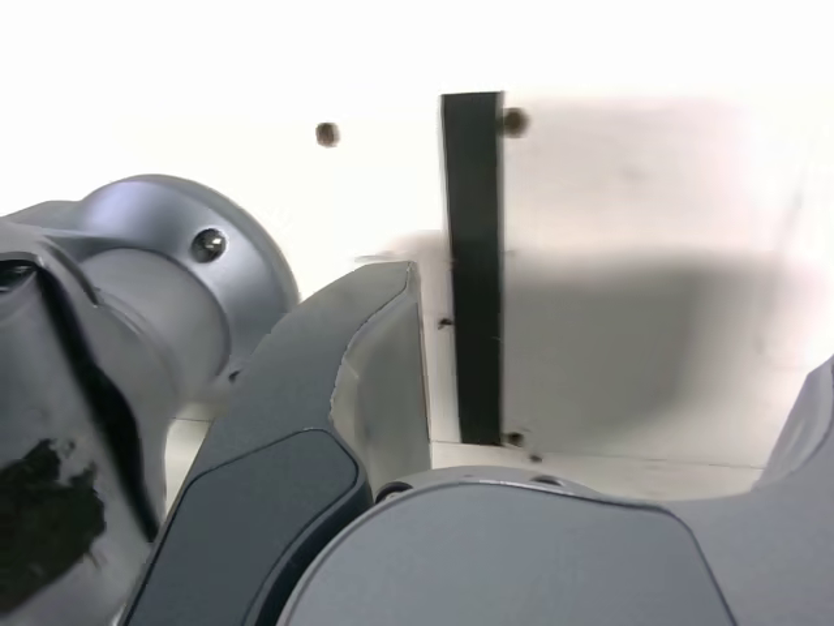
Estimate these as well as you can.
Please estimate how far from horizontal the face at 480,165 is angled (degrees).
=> 0
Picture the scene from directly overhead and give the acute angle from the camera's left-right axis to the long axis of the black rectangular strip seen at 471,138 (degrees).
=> 85
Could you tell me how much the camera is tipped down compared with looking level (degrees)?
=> 59
